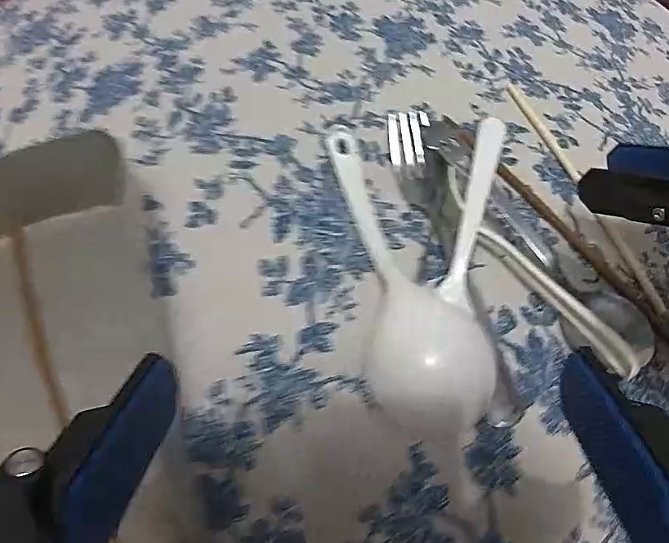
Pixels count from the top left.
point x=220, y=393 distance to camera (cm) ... 21
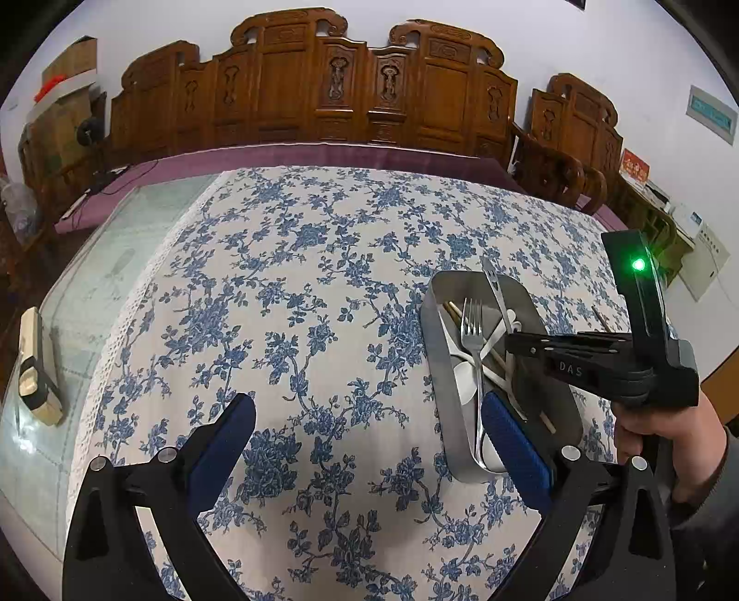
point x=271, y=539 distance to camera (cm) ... 16
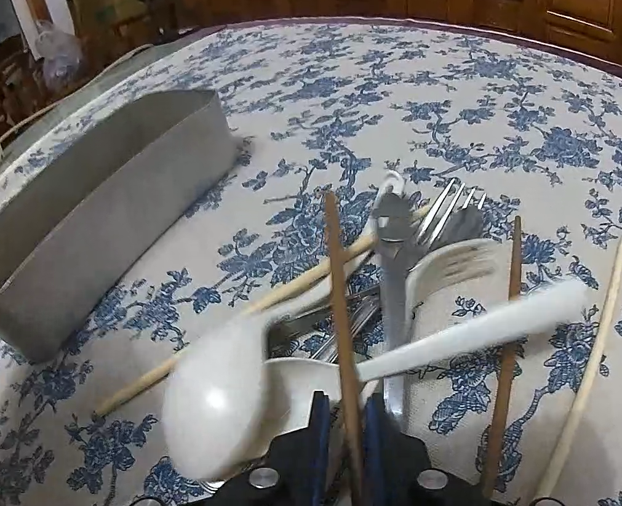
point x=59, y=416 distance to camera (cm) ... 15
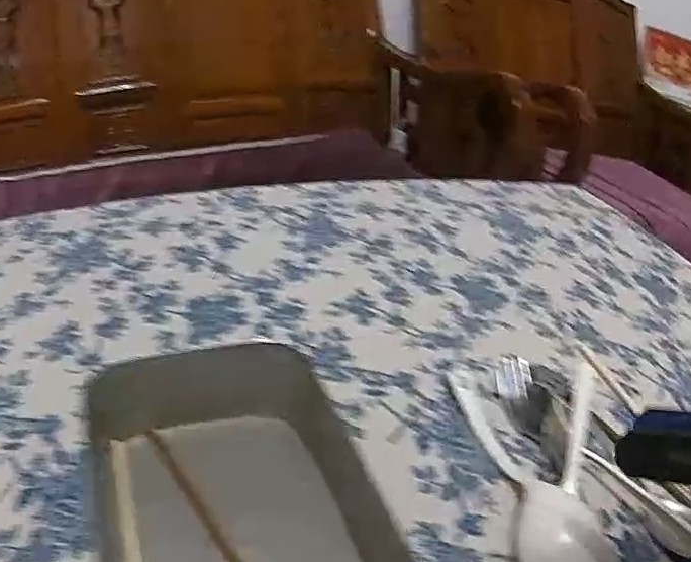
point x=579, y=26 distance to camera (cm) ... 154
